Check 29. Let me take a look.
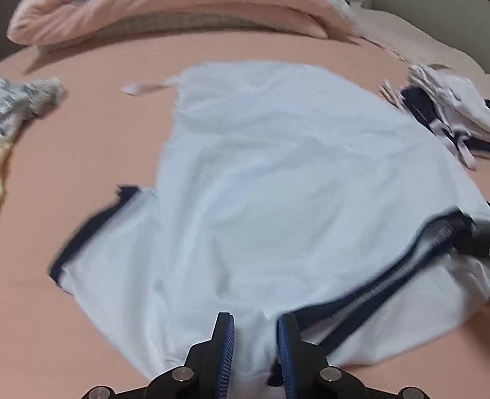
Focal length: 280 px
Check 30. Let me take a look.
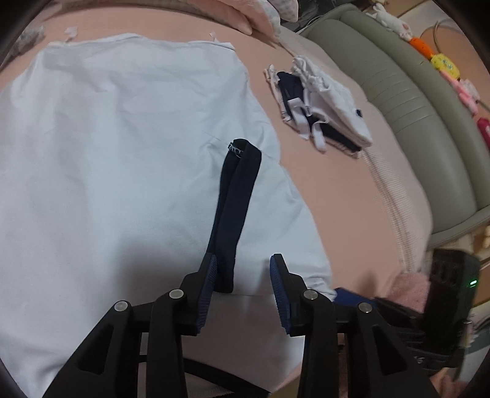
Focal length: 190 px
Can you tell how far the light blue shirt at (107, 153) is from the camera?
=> 11.1cm
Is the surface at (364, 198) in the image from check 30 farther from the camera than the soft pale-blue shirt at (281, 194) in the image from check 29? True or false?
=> True
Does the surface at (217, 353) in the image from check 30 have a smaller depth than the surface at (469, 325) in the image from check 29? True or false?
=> True
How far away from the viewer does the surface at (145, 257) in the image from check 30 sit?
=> 10.5cm
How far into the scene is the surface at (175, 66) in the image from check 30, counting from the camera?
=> 18.1cm
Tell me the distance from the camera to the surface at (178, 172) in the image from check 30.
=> 13.6cm
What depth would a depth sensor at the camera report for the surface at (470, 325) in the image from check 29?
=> 15.2cm
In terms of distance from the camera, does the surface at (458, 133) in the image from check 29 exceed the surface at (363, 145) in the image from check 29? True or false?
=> True
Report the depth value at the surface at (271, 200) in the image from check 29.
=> 19.6cm
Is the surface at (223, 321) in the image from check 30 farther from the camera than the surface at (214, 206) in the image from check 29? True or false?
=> False
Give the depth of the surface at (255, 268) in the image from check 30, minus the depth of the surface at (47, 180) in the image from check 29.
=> -9.9cm
